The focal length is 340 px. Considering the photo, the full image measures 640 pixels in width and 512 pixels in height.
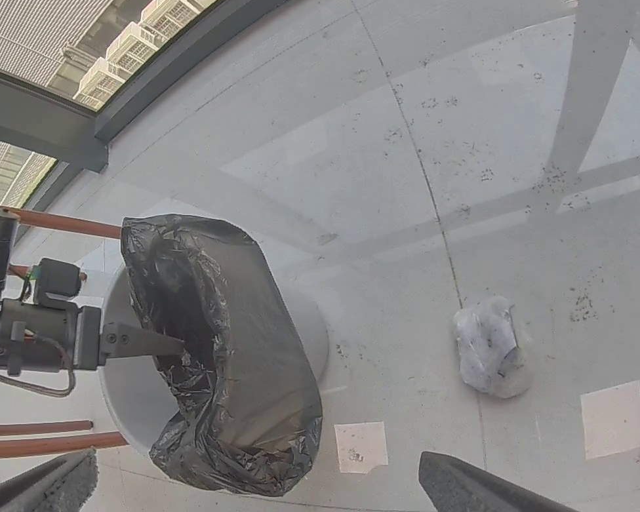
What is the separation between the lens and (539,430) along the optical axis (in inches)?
13.43

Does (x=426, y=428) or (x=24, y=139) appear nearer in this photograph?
(x=426, y=428)

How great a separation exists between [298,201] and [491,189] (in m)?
0.28

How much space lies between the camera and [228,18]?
0.66 metres

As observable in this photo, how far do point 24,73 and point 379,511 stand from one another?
4.110 ft

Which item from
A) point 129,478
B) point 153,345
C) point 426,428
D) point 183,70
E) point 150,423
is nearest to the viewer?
point 153,345

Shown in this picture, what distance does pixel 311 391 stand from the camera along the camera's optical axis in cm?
32.2

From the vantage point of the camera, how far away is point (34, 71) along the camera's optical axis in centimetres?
66.9

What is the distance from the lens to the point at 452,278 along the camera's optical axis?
16.76 inches

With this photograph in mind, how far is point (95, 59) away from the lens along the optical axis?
72.9 centimetres

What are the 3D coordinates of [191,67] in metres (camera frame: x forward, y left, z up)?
(0.757, 0.303, 0.477)

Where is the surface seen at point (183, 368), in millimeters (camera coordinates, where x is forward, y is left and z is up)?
(303, 132, -110)

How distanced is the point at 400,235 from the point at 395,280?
0.200ft

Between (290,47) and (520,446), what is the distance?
750 mm

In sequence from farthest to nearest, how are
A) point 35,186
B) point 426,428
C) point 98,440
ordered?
1. point 35,186
2. point 98,440
3. point 426,428

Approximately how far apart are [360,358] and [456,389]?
0.434 feet

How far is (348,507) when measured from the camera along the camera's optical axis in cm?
41.3

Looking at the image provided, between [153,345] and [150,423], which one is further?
[150,423]

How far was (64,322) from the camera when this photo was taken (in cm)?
20.9

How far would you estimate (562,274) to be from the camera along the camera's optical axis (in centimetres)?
36.9

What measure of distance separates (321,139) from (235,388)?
1.399 ft

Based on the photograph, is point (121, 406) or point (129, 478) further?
point (129, 478)

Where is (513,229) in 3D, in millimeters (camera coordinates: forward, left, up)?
(404, -240, 37)
